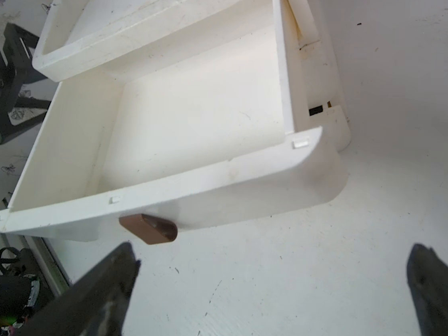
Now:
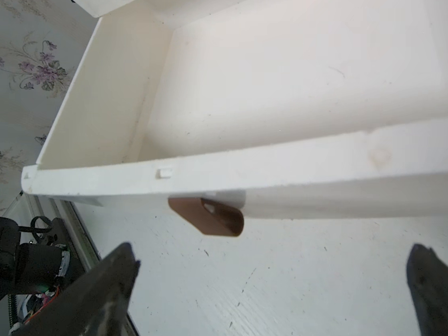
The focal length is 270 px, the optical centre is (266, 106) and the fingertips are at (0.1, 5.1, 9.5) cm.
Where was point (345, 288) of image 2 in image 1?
[296, 289]
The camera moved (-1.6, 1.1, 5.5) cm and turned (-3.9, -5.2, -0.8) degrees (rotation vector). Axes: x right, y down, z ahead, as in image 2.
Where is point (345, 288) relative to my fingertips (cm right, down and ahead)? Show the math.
Match in image 1: (296, 289)
Lens distortion: small
Corrected for the turn = (296, 289) rotated by (3.9, 5.2, 0.8) degrees = (317, 266)
Shift in x = 317 − 345 = -28 px
Pixels from centre = 317 − 266 = 51 px
Depth = (focal length × move right − pixels from centre × move ahead) / shift = (270 × (-1.6) − 51 × 5.5) / (-28) = (-432 − 280.5) / (-28) = -712.5 / (-28) = 25.4 cm
Right of the camera ≈ 7.4 cm
Down from the camera ≈ 16.0 cm
Offset = (right, down, depth) − fingertips = (7.4, 16.0, 25.4) − (0.1, 5.1, 9.5) = (7.3, 10.9, 15.9) cm
Between the fingers? no
